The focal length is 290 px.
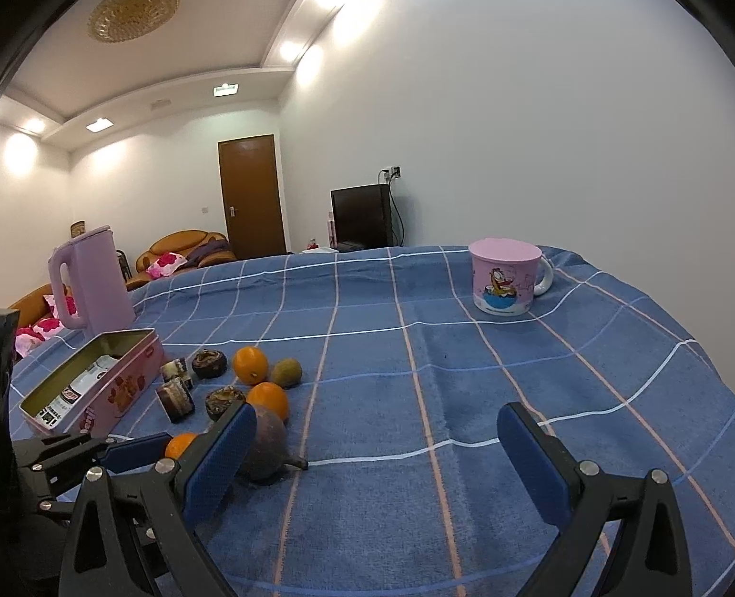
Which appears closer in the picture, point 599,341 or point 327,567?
point 327,567

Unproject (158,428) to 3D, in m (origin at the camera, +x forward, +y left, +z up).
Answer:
(0.194, 0.190, -0.112)

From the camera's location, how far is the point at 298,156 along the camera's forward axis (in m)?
3.251

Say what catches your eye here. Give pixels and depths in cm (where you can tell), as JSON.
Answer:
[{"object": "pink cartoon mug", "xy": [506, 281], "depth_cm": 33.4}, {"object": "lilac pitcher", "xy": [94, 281]}]

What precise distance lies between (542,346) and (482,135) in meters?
1.118

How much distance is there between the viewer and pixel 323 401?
22.9cm

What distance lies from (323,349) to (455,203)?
1.227 meters

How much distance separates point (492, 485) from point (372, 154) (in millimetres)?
2049

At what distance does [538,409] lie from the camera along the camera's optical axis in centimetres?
18.6

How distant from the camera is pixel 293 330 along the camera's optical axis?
366 millimetres

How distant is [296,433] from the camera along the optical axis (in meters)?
0.196

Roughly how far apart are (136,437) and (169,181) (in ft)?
14.721

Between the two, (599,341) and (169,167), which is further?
(169,167)

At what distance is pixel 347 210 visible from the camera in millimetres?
2046

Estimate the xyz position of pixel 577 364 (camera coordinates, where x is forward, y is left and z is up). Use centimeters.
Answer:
(22.7, -20.6, -6.1)

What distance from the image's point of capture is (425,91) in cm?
123.4

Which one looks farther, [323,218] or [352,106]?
[323,218]

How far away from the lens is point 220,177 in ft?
12.040
